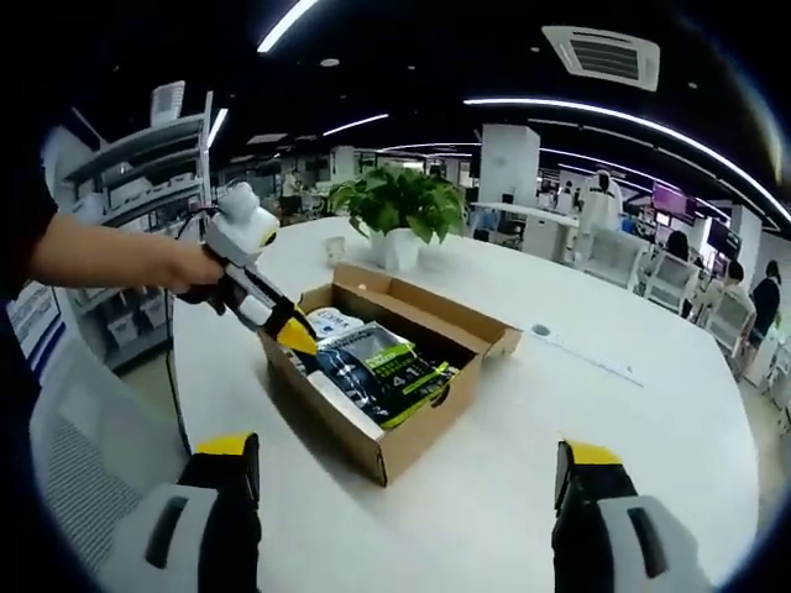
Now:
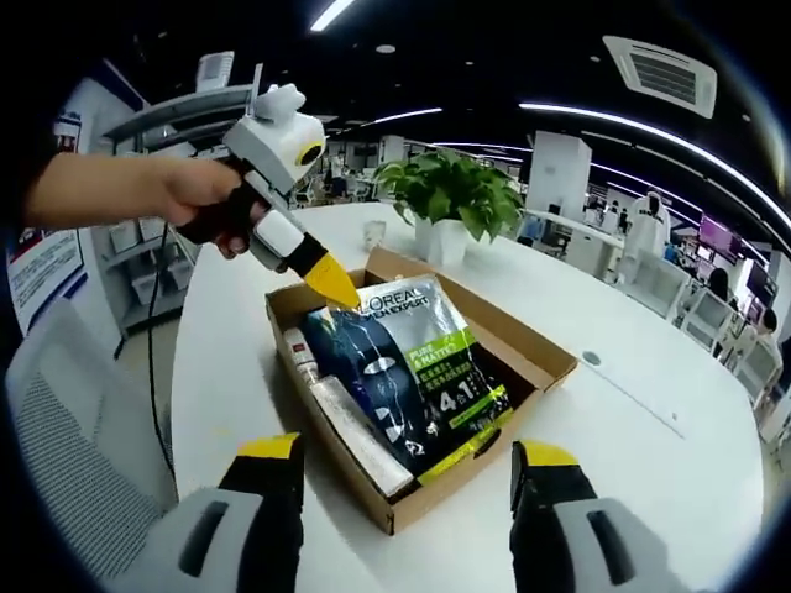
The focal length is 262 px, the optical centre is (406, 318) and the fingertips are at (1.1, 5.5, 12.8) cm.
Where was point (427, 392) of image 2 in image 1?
[382, 378]
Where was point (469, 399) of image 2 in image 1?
[416, 376]
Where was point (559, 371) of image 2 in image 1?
[495, 337]
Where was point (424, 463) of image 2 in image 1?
[387, 417]
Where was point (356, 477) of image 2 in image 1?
[349, 434]
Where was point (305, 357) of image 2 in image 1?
[296, 361]
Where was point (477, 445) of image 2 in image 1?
[432, 400]
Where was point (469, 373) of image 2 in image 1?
[413, 363]
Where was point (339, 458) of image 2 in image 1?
[332, 422]
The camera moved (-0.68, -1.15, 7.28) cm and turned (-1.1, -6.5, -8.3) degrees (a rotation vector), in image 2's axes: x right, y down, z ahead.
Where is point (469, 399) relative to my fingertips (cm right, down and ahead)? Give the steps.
Match in image 1: (416, 376)
Lens distortion: too large to triangulate
Depth by eye ≈ 19.8 cm
Right of the camera ≈ 5.0 cm
Down from the camera ≈ 6.5 cm
Offset = (right, down, depth) - fingertips = (5.0, 6.5, 19.8) - (1.1, 5.5, 12.8) = (3.9, 1.0, 7.0) cm
Between the fingers? no
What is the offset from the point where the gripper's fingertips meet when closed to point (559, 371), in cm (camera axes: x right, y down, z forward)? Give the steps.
Match in image 1: (495, 337)
Lens distortion: too large to triangulate
Depth by eye ≈ 30.8 cm
Right of the camera ≈ 20.9 cm
Down from the camera ≈ 7.2 cm
Offset = (right, down, depth) - fingertips = (20.9, 7.2, 30.8) - (1.1, 5.5, 12.8) = (19.8, 1.7, 18.0) cm
Between the fingers? no
